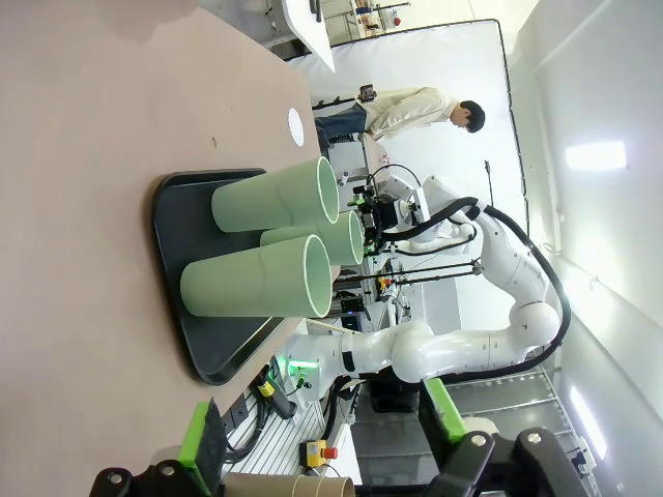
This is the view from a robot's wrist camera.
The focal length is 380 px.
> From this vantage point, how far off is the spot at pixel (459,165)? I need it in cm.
323.0 cm.
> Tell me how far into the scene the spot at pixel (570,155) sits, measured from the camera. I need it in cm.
312.6 cm.
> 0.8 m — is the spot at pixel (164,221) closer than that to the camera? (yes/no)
Yes.
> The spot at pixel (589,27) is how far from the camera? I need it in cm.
227.3 cm.
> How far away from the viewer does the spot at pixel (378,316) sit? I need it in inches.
110.9 in.
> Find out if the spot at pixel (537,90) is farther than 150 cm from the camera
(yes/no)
Yes.
